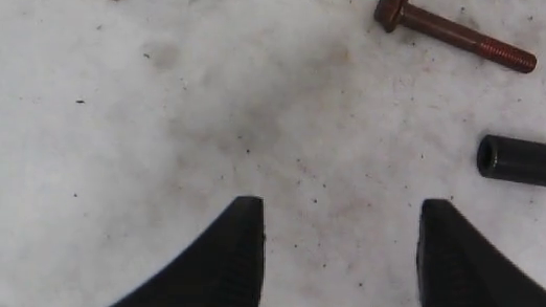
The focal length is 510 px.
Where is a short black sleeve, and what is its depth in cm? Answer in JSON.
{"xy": [525, 160], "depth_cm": 20.6}
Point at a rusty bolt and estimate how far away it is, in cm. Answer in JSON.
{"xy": [452, 31], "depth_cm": 22.1}
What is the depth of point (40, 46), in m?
0.204
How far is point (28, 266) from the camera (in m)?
0.186
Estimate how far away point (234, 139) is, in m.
0.206
